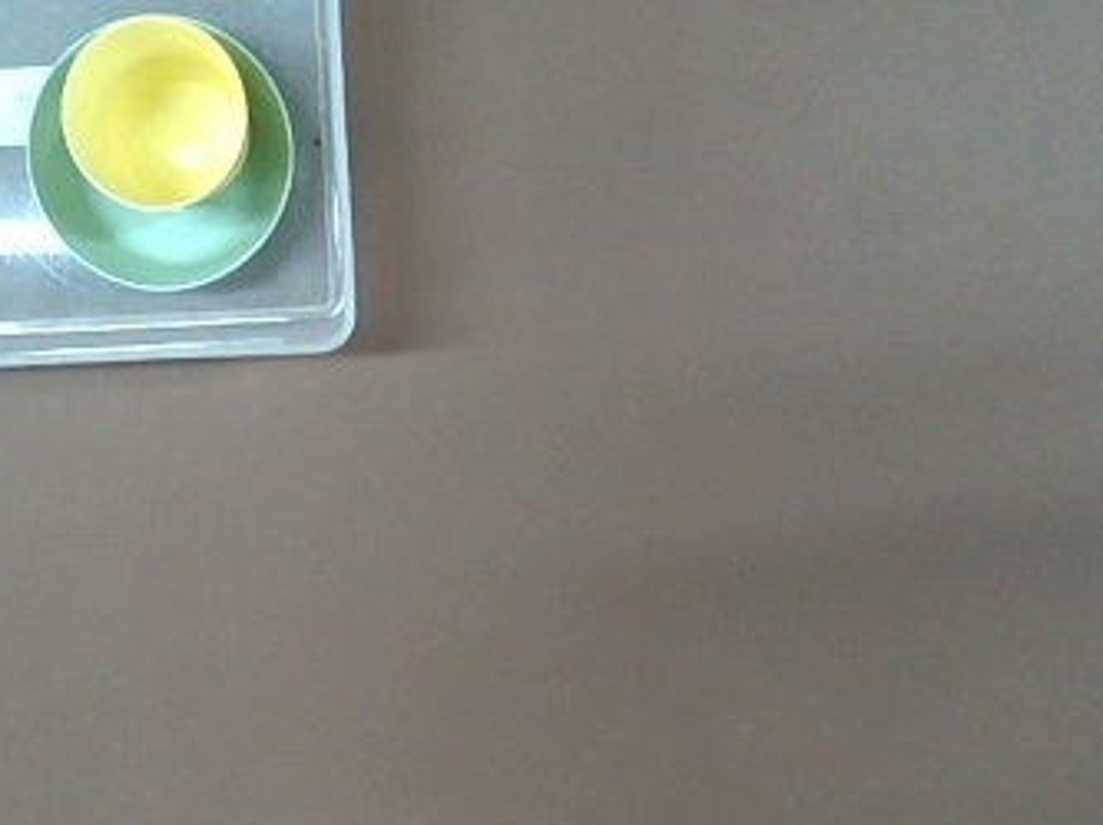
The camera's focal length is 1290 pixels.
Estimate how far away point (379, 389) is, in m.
0.628
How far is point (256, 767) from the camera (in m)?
0.659
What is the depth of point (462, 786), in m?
0.660
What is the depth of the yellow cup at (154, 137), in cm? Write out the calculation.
True span ≈ 8.0 cm
Edge pixels: (154, 14), (154, 210)
Apparent span = 210 - 14 = 196 px
Distance = focal length * true span / apparent span = 1290 * 8.0 / 196 = 52.7 cm
